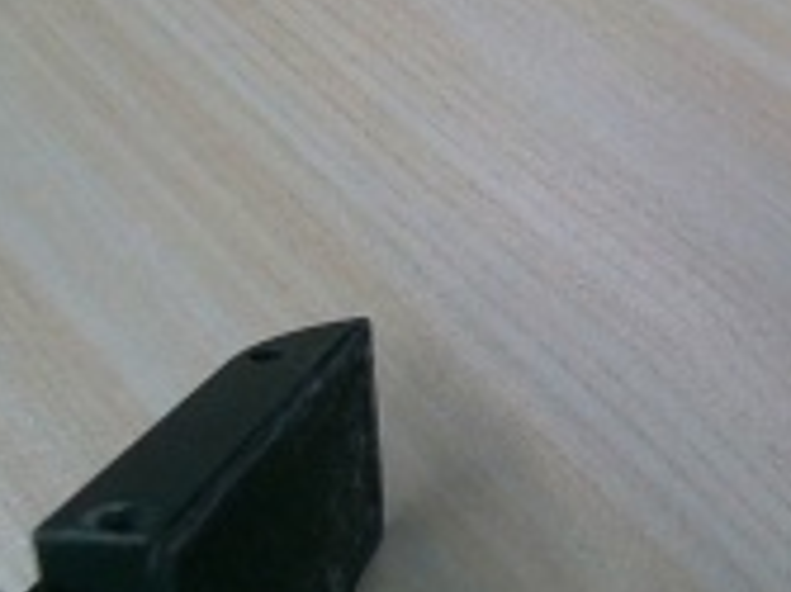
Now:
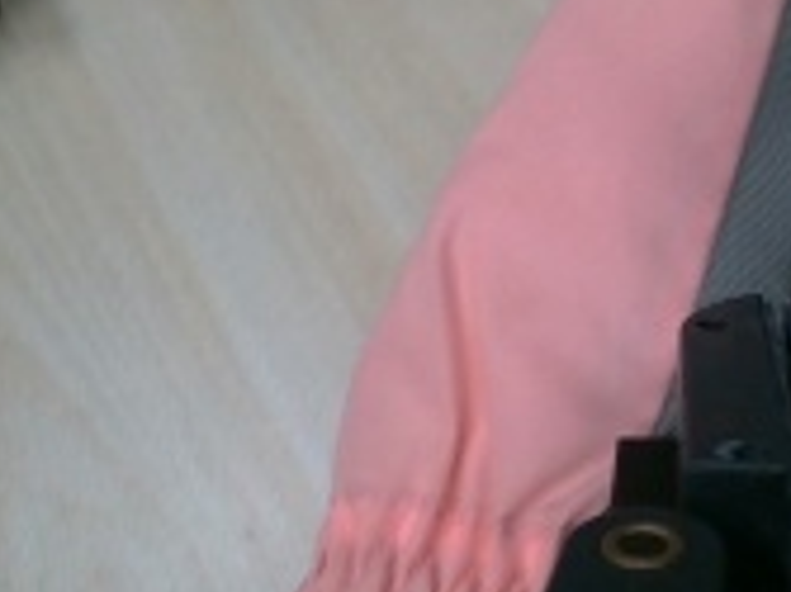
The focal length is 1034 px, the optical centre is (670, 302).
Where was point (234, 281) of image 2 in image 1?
out of view
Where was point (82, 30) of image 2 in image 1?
out of view
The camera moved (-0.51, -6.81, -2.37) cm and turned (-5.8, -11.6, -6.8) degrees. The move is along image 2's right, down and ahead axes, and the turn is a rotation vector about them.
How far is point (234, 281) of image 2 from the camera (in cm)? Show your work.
In image 1: out of view, so can't triangulate
Depth ≈ 17.9 cm
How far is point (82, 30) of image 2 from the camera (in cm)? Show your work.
In image 1: out of view, so can't triangulate
Depth ≈ 20.9 cm
